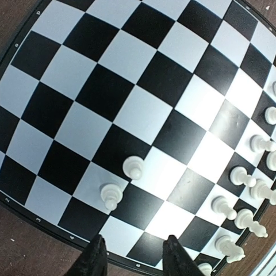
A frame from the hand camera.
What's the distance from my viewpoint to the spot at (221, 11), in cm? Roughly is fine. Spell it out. fourteen centimetres
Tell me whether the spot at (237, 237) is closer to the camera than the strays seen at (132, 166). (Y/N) N
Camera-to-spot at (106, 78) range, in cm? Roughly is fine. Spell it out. thirteen centimetres
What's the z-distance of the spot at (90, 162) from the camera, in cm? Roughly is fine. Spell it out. fourteen centimetres
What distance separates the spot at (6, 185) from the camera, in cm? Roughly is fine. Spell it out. thirteen centimetres
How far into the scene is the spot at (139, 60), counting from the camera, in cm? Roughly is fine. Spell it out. thirteen centimetres
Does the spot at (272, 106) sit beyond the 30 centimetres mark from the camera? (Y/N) N
